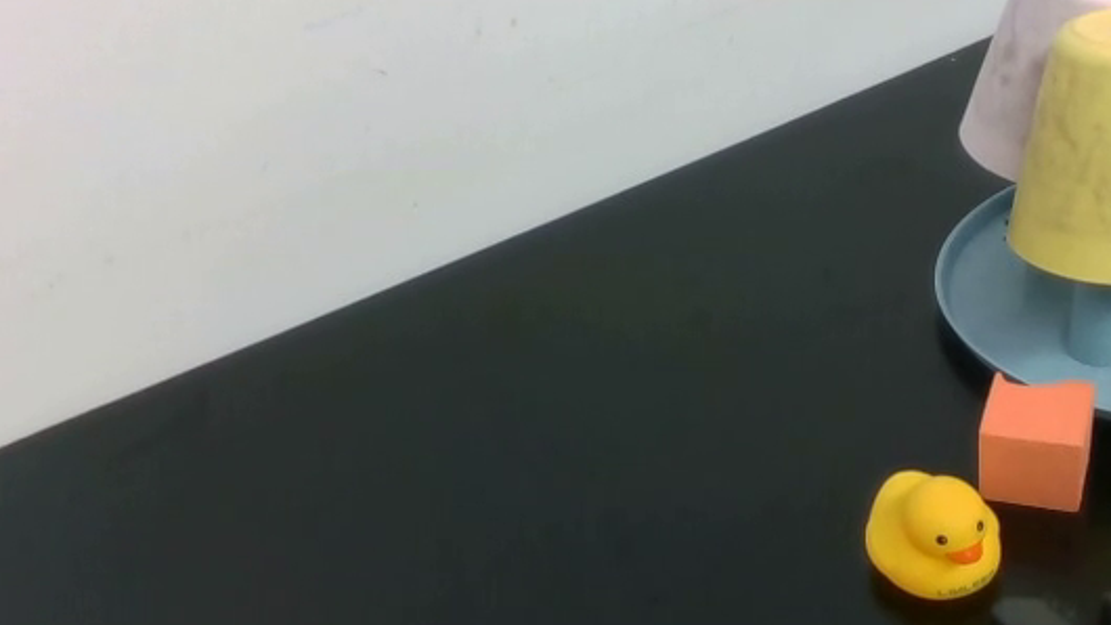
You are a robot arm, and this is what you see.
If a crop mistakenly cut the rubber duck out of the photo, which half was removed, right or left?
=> right
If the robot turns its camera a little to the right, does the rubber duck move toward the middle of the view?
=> yes
